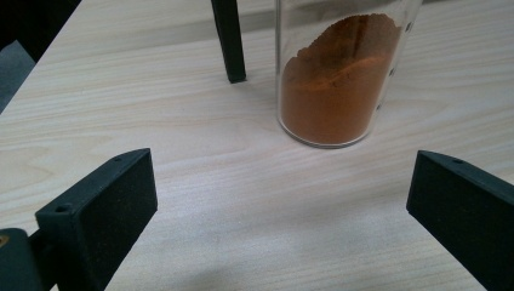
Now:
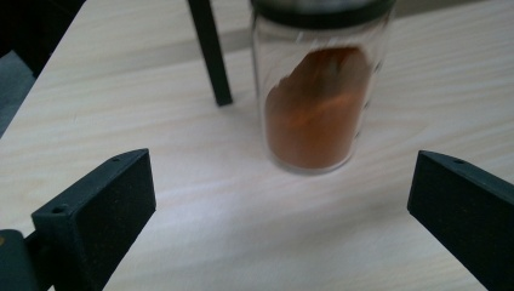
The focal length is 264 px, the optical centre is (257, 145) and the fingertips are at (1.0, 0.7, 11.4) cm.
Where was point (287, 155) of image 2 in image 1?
[303, 129]
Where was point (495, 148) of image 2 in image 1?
out of view
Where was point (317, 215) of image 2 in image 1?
[333, 187]
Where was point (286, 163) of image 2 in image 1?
[301, 137]
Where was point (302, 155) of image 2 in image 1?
[318, 129]
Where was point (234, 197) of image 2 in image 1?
[247, 168]
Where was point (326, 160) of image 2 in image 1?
[344, 134]
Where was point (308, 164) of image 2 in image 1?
[324, 138]
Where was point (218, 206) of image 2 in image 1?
[230, 177]
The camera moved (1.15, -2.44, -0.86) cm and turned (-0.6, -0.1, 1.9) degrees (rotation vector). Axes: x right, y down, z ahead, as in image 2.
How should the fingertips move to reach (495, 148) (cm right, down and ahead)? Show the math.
Match in image 1: out of view, so can't triangulate
Estimated depth ≈ 20.7 cm
Right of the camera ≈ 18.9 cm
Down from the camera ≈ 0.2 cm
From the fingertips = (right, down, depth) − fingertips = (18.9, 0.2, 20.7) − (1.0, 0.7, 11.4) = (17.9, -0.5, 9.3) cm
Between the fingers? no
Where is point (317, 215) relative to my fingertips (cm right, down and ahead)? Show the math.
Match in image 1: (333, 187)
Lens distortion: small
Corrected for the turn = (333, 187) rotated by (0.6, 0.1, -1.9) degrees = (335, 182)
Disparity in y = 182 − 215 = -33 px
Pixels from centre = 182 − 145 = 37 px
Depth = (focal length × move down − pixels from centre × move ahead) ÷ disparity = (264 × (-2.44) − 37 × (-0.86)) ÷ (-33) = (-644.16 − (-31.82)) ÷ (-33) = -612.34 ÷ (-33) = 18.6 cm
Right of the camera = (x − centre x) × depth ÷ focal length = (317 − 257) × 18.6 ÷ 264 = 4.2 cm
Down from the camera = (y − centre y) × depth ÷ focal length = (215 − 145) × 18.6 ÷ 264 = 4.9 cm
From the fingertips = (right, down, depth) − fingertips = (4.2, 4.9, 18.6) − (1.0, 0.7, 11.4) = (3.2, 4.2, 7.2) cm
Between the fingers? no
